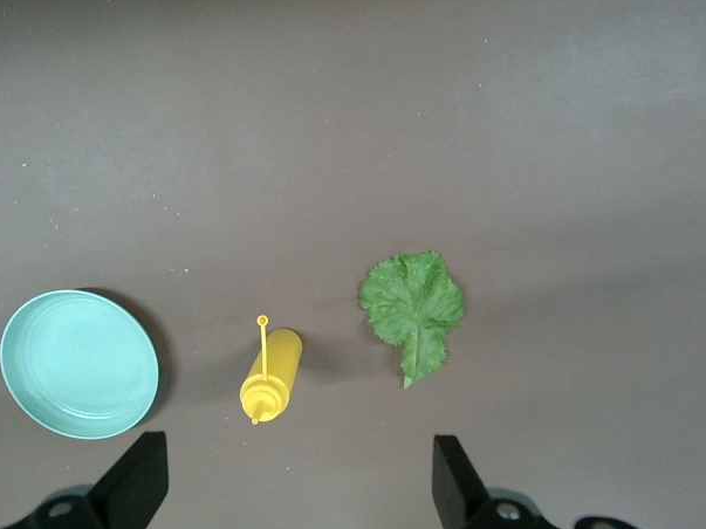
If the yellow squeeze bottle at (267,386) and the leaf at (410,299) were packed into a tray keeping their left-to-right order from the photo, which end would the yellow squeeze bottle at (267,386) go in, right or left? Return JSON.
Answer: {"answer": "left"}
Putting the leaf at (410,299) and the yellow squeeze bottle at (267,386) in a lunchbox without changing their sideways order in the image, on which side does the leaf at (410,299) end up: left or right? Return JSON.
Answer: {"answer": "right"}
